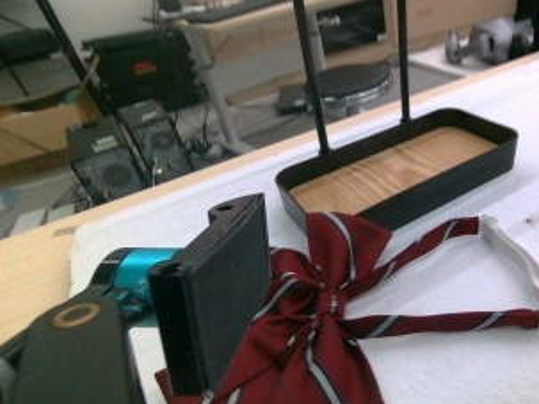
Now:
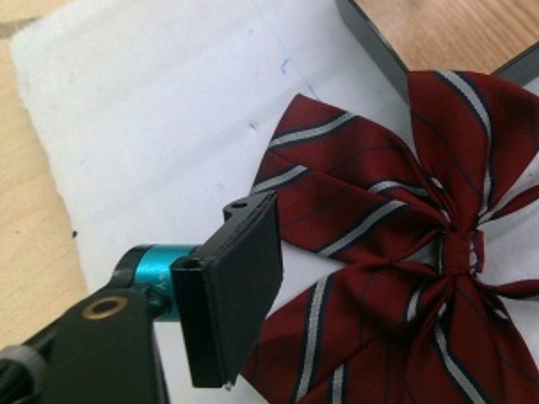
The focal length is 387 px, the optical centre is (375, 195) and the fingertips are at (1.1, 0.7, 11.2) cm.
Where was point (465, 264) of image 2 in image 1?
[328, 306]
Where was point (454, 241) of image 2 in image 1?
[324, 295]
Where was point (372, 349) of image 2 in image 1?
[264, 376]
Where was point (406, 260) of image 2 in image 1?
[294, 314]
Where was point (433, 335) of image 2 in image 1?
[304, 352]
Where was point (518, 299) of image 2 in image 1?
[364, 333]
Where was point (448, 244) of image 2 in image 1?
[321, 298]
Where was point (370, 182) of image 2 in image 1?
[281, 274]
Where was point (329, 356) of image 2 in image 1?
[231, 383]
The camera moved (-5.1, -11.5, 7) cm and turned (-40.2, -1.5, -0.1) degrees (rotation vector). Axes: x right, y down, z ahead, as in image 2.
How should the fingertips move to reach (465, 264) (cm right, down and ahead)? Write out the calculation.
Match in image 1: (328, 306)
Lens distortion: small
Without the rotation = (328, 306) rotated by (40.2, 1.5, 0.1) degrees = (336, 21)
Disparity in y = 21 - 264 = -243 px
Pixels from centre = 21 - 195 = -174 px
Depth = (focal length * move down - pixels from centre * move ahead) / disparity = (387 * (-11.5) - (-174) * 7) / (-243) = (-4450.5 - (-1218)) / (-243) = -3232.5 / (-243) = 13.3 cm
Right of the camera = (x - centre x) * depth / focal length = (465 - 375) * 13.3 / 387 = 3.1 cm
Down from the camera = (y - centre y) * depth / focal length = (264 - 195) * 13.3 / 387 = 2.4 cm
From the fingertips = (right, down, depth) - fingertips = (3.1, 2.4, 13.3) - (1.1, 0.7, 11.2) = (2.0, 1.7, 2.1) cm
Between the fingers? no
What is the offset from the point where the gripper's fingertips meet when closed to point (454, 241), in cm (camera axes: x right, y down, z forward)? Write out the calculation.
Match in image 1: (324, 295)
Lens distortion: small
Without the rotation = (324, 295) rotated by (40.2, 1.5, 0.1) degrees = (331, 9)
Disparity in y = 9 - 241 = -232 px
Pixels from centre = 9 - 195 = -186 px
Depth = (focal length * move down - pixels from centre * move ahead) / disparity = (387 * (-11.5) - (-186) * 7) / (-232) = (-4450.5 - (-1302)) / (-232) = -3148.5 / (-232) = 13.6 cm
Right of the camera = (x - centre x) * depth / focal length = (454 - 375) * 13.6 / 387 = 2.8 cm
Down from the camera = (y - centre y) * depth / focal length = (241 - 195) * 13.6 / 387 = 1.6 cm
From the fingertips = (right, down, depth) - fingertips = (2.8, 1.6, 13.6) - (1.1, 0.7, 11.2) = (1.7, 0.9, 2.4) cm
Between the fingers? no
